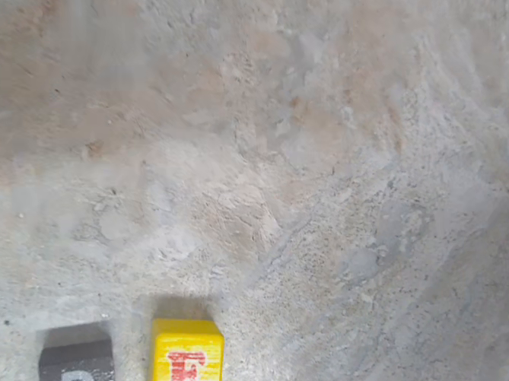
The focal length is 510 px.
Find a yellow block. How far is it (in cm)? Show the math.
Location: (184, 341)
Endpoints: (152, 363), (222, 365)
Span in pixels = √((222 − 152)² + (365 − 363)²) = 70 px
Actual span ≈ 2.8 cm
Distance from the camera = focal length × actual span ÷ span in pixels = 510 × 2.8 ÷ 70 = 20.4 cm
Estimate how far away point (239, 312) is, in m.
0.228
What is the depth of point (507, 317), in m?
0.249
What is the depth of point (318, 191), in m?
0.234
